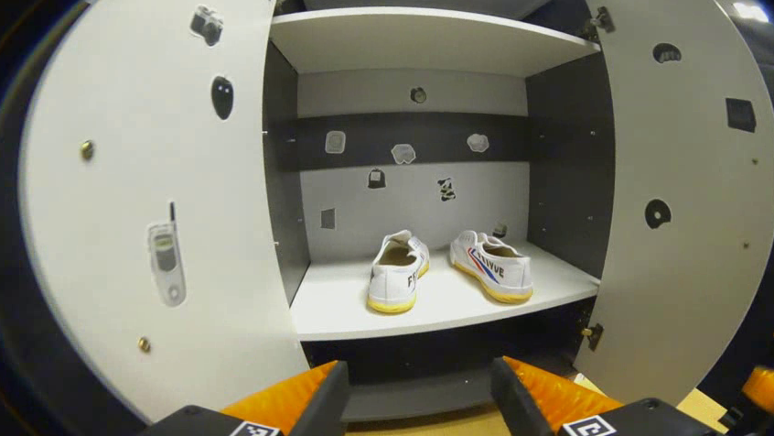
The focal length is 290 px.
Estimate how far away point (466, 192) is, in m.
0.587
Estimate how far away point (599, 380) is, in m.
0.343
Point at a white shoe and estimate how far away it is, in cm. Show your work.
Location: (388, 277)
Opposite edges: (373, 262), (416, 280)
Span in pixels = sqrt((416 - 373)^2 + (280 - 262)^2) = 47 px
True span ≈ 6.4 cm
Distance = focal length * true span / span in pixels = 290 * 6.4 / 47 = 39.5 cm
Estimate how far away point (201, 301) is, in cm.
13.7
